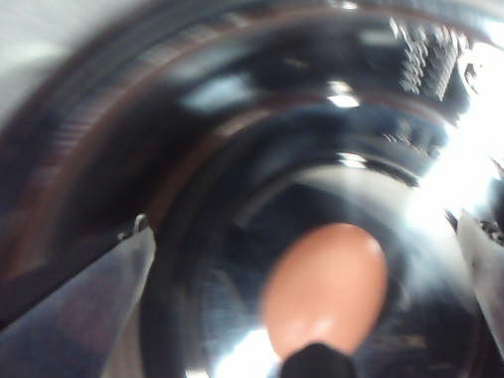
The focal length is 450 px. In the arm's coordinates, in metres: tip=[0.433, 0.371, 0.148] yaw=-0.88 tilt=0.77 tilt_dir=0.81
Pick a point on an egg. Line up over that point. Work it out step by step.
Egg: at (325, 287)
Spot straight below the gripper: (320, 247)
Gap right in the image ≈ 0.002 m
Gap up in the image ≈ -0.015 m
Image right, in the arm's axes = (cos(yaw), sin(yaw)) = (cos(-0.88), sin(-0.88)) = (0.637, -0.771)
Image up, in the arm's axes = (-sin(yaw), cos(yaw)) = (0.771, 0.637)
Move = gap right × image right + gap up × image up = 0.002 × (0.637, -0.771) + (-0.015) × (0.771, 0.637) = (-0.010, -0.011) m
Goal = tip + move = (0.433, 0.371) + (-0.010, -0.011) = (0.423, 0.360) m
Distance to move = √((-0.010)² + (-0.011)²) = 0.015 m
Already lined up (within 0.02 m)? 0.015 < 0.02, so yes
